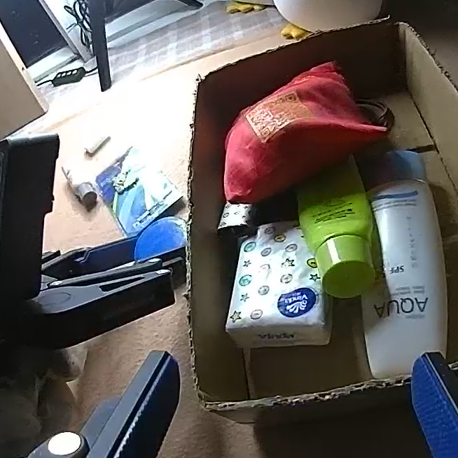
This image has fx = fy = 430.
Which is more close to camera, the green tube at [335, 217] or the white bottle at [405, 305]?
the white bottle

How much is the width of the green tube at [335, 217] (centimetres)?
approx. 3.8 centimetres

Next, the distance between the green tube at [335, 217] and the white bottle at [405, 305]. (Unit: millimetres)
approx. 64 millimetres

